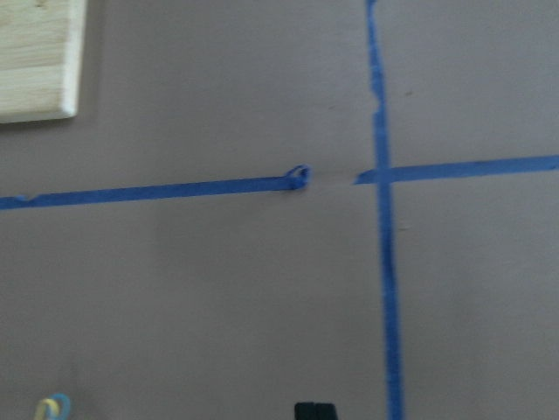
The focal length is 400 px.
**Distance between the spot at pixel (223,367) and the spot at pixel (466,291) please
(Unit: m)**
0.169 meters.

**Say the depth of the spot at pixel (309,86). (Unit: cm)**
29.8 centimeters.

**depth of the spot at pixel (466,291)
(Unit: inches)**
10.3 inches.

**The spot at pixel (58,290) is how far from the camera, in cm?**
29.4 centimeters.

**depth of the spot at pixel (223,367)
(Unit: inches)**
10.7 inches.

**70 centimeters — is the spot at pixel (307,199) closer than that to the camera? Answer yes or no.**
Yes.

